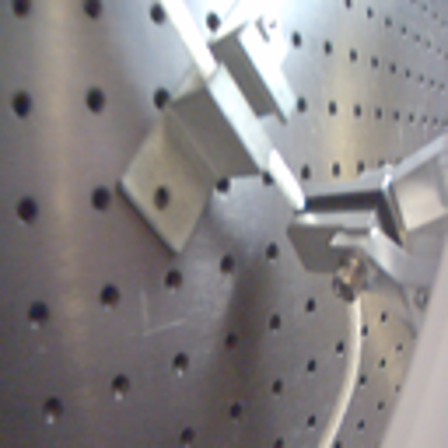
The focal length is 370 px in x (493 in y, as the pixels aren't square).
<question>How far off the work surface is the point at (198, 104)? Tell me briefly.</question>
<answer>The point at (198, 104) is 20 mm above the work surface.</answer>
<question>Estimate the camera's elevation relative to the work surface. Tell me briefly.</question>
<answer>The lens's height over the work surface is 119 mm.</answer>
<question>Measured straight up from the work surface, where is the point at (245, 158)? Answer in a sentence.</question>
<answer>Relative to the work surface, the height of the point at (245, 158) is 25 mm.</answer>
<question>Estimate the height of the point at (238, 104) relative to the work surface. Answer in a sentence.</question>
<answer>Measured up from the work surface, the point at (238, 104) is at 29 mm.</answer>
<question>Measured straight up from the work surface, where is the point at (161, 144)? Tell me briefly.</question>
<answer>The point at (161, 144) is 0 mm above the work surface.</answer>
